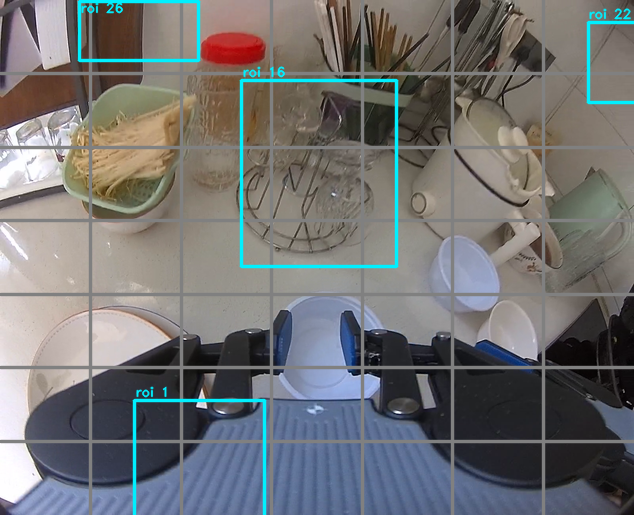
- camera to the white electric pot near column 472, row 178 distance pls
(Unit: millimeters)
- 361 mm
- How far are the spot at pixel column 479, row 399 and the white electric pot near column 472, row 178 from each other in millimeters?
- 374 mm
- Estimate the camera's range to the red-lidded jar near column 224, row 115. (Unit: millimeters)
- 324 mm
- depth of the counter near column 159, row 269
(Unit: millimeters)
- 303 mm
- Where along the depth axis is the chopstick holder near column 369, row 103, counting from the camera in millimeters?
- 418 mm
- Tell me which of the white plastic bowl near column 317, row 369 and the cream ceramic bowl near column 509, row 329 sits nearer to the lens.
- the white plastic bowl
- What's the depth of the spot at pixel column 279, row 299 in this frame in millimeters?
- 329 mm
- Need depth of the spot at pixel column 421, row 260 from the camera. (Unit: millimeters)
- 420 mm
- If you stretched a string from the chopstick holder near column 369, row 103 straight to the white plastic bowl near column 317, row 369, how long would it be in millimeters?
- 381 mm
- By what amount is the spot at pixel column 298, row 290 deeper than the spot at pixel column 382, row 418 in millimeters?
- 285 mm
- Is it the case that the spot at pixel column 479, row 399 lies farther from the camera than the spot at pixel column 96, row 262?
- no
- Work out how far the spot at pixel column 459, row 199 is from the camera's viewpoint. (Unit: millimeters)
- 393 mm
